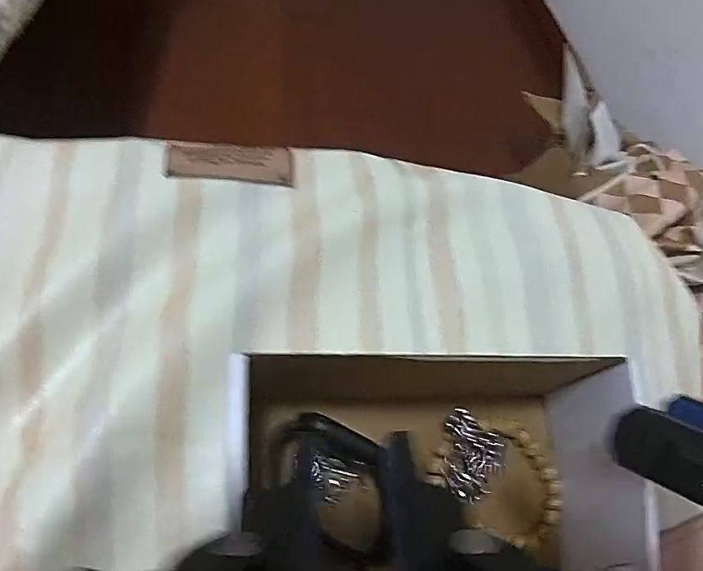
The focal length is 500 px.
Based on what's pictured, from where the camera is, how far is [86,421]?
19.1cm

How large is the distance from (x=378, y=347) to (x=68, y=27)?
1048mm

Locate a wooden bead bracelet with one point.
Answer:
(546, 476)

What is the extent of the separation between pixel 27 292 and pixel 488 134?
969mm

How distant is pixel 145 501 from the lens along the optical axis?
19.2cm

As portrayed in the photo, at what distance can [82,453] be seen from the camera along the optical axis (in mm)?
182

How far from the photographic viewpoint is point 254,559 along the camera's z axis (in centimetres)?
7.7

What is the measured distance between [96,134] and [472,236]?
0.74 metres

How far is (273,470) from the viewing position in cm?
21.3

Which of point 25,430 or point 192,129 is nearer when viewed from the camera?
point 25,430

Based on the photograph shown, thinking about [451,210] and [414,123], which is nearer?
[451,210]

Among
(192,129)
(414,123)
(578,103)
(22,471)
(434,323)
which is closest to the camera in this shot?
(22,471)

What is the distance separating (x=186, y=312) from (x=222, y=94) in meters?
0.76

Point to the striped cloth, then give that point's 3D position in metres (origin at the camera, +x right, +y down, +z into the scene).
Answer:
(96, 293), at (-0.124, 0.002, 0.222)

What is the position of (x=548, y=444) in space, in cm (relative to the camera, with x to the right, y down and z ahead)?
(11.0, 8.7, 25.2)

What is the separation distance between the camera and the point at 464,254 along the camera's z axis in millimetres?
291

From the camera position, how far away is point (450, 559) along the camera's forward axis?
7.5 cm

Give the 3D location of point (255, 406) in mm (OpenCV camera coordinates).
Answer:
(-44, 56, 224)

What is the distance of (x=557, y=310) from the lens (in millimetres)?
292
